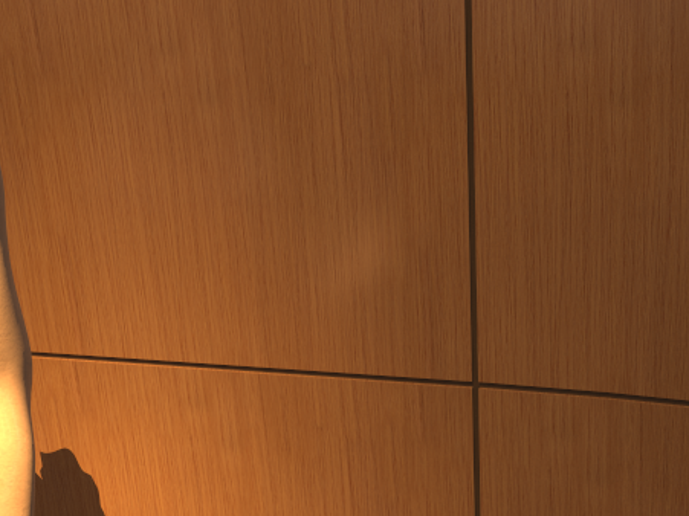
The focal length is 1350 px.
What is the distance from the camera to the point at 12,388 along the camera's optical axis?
118 cm

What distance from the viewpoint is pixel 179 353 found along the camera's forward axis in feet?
6.08

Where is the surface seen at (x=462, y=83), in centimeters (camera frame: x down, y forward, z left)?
(-20, 162, -14)

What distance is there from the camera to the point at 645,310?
166 cm

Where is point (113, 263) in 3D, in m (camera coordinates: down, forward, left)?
(0.01, 1.83, 0.31)

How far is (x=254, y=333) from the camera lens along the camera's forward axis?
181 centimetres

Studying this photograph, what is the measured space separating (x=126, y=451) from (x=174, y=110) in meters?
0.53

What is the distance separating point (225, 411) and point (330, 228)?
1.07 feet

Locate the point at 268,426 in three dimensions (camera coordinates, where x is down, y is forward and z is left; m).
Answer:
(0.23, 1.86, 0.11)

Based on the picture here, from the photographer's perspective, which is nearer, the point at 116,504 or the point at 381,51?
the point at 381,51

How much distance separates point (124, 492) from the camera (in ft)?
6.47

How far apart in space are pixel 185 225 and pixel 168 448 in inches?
13.7

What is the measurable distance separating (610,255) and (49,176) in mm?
735

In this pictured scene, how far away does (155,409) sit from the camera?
6.24 ft

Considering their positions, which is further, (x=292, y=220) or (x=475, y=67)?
(x=292, y=220)

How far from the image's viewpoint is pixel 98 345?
188 cm

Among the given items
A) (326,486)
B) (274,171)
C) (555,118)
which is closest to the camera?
(555,118)

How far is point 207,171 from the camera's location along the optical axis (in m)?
1.74

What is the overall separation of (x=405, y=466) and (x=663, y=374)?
14.5 inches

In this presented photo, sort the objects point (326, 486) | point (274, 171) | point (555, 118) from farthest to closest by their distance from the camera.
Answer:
point (326, 486) → point (274, 171) → point (555, 118)

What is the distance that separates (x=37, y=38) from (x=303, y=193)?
40 cm

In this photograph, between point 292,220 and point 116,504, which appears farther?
point 116,504

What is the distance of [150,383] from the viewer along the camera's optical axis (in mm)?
1886
